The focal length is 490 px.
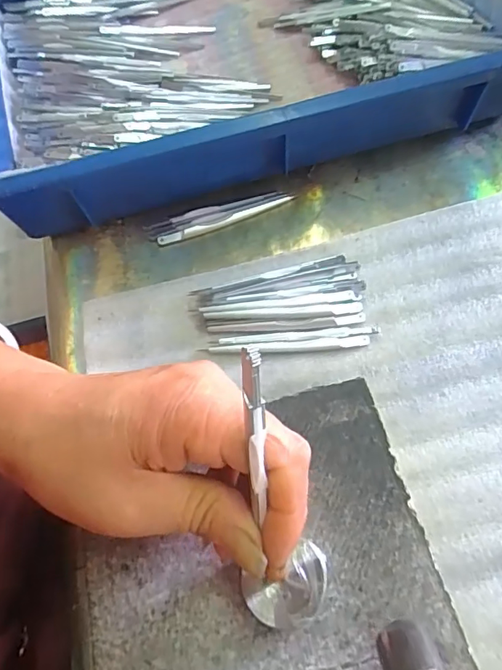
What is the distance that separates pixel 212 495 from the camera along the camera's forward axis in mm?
190

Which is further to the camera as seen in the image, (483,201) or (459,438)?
(483,201)

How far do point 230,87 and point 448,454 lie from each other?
0.327 m

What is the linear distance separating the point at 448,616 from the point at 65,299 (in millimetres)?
290

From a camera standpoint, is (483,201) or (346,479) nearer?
(346,479)

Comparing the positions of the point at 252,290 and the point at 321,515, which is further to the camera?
the point at 252,290

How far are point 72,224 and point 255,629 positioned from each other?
0.281 metres

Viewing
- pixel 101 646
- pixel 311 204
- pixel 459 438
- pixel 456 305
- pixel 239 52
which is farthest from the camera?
pixel 239 52

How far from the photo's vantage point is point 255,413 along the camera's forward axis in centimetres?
15.7

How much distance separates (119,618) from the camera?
0.228 meters

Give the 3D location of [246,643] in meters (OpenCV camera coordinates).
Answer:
(-0.002, 0.127, 0.221)

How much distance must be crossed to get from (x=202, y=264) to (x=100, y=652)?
227 millimetres

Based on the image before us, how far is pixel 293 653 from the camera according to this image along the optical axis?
0.714ft

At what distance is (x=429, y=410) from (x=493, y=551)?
0.078 metres

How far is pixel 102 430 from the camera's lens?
17.3 centimetres

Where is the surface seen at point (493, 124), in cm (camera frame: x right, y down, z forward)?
(19.6, -17.0, 38.0)

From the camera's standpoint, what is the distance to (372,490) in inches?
9.27

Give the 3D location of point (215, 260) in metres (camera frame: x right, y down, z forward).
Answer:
(-0.026, -0.055, 0.355)

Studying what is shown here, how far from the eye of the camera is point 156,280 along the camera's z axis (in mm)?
352

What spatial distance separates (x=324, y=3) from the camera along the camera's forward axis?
1.378ft

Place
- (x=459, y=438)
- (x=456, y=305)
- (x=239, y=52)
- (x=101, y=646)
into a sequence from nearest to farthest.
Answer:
(x=101, y=646), (x=459, y=438), (x=456, y=305), (x=239, y=52)

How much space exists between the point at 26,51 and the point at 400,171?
13.44 inches

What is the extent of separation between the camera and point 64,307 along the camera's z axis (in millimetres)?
351
